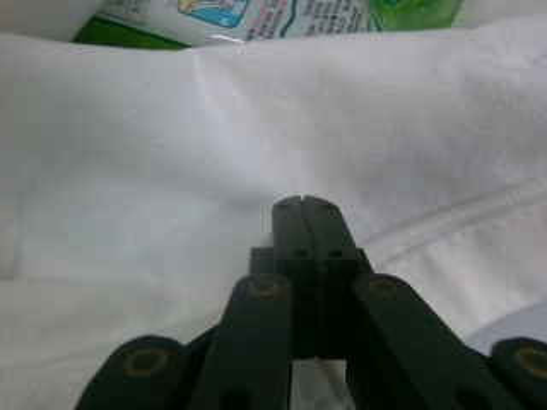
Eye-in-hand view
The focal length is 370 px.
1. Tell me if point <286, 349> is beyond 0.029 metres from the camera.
Yes
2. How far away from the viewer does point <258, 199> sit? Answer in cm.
9.8 centimetres
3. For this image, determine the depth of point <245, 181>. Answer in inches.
3.8 inches
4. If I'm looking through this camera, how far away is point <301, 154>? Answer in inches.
3.9 inches
